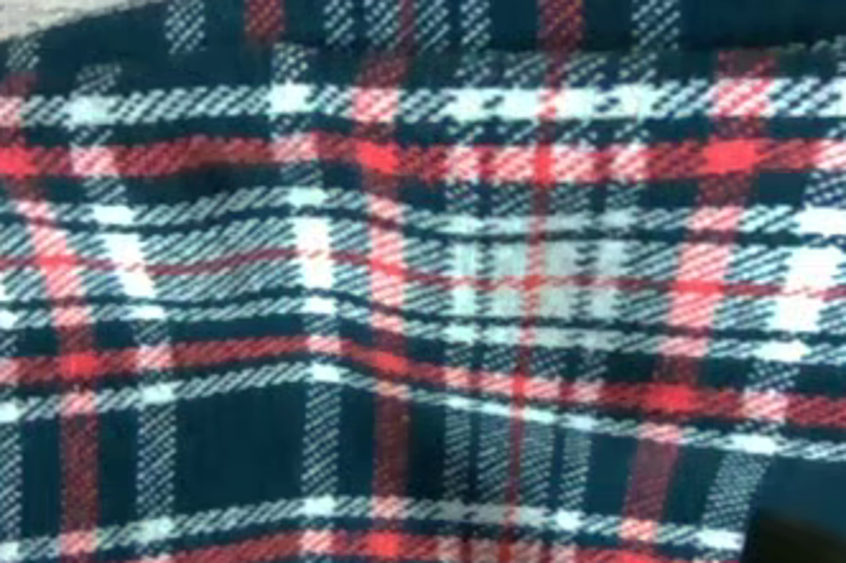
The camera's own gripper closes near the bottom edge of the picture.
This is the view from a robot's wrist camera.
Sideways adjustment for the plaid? Right by 1.5 cm
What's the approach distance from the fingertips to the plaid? 4.6 cm
